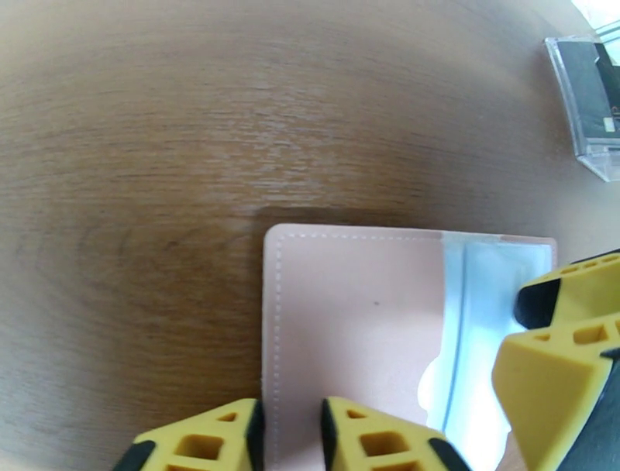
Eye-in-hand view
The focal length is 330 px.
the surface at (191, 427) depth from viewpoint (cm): 6.8
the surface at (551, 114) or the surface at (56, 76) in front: surface at (56, 76)
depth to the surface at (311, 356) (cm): 9.0
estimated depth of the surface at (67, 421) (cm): 7.1
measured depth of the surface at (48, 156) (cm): 7.1
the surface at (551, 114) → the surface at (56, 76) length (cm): 24.4
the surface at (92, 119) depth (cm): 7.5
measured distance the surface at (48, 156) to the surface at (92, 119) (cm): 1.7
